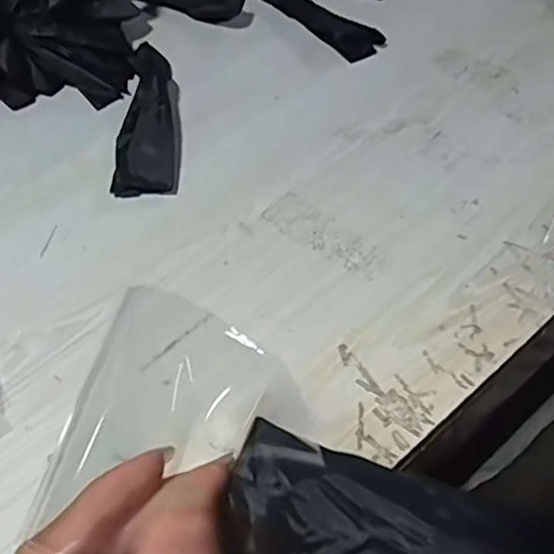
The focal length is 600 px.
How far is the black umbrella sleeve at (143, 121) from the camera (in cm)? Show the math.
Edges: (147, 42), (128, 197)
Actual span ≈ 16.3 cm
Apparent span = √((147 − 128)² + (197 − 42)²) = 156 px
Distance from the camera = focal length × actual span / apparent span = 600 × 16.3 / 156 = 62.7 cm
